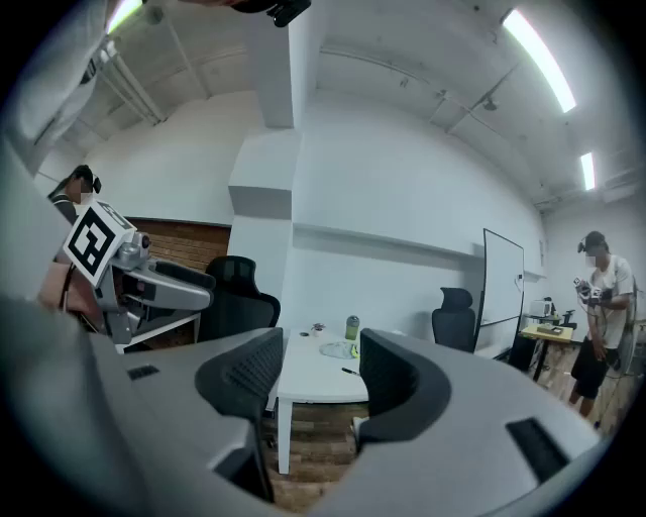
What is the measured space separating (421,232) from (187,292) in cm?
133.8

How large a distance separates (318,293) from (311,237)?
1.375 ft

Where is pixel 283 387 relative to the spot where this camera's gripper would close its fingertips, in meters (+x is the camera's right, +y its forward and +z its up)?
(-0.123, 0.299, -0.394)

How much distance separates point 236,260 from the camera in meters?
0.730

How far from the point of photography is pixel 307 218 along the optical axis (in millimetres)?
990

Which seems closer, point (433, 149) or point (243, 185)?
point (243, 185)

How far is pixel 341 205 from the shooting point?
102.8 centimetres

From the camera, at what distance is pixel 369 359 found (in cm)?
7.6

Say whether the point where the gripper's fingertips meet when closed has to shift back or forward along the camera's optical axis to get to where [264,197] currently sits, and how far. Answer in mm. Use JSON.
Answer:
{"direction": "forward", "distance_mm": 741}

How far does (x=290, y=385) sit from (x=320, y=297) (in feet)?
2.298

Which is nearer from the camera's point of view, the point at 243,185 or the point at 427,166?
the point at 243,185

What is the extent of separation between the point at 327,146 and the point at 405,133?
2.945 ft

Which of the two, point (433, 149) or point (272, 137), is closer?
point (272, 137)

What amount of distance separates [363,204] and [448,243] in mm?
835

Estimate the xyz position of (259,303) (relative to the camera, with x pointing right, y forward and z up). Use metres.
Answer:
(-0.314, 0.719, -0.252)

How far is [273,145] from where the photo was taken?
846 millimetres

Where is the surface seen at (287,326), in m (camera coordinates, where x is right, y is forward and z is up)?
(-0.254, 1.034, -0.532)

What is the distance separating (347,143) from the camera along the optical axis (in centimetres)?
110.9

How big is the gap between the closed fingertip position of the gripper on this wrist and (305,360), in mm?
653

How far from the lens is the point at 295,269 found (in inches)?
43.67

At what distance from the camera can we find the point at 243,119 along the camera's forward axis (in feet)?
3.564

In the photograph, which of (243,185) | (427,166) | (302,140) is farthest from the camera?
(427,166)

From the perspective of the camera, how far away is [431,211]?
43.85 inches

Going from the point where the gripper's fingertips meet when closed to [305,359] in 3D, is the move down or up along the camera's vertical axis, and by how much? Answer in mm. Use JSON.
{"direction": "down", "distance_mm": 427}

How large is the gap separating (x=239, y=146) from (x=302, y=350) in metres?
1.557

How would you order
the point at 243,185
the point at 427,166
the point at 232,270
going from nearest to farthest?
the point at 232,270 < the point at 243,185 < the point at 427,166

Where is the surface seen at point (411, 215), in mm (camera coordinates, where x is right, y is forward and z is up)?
(701, 1083, 299)
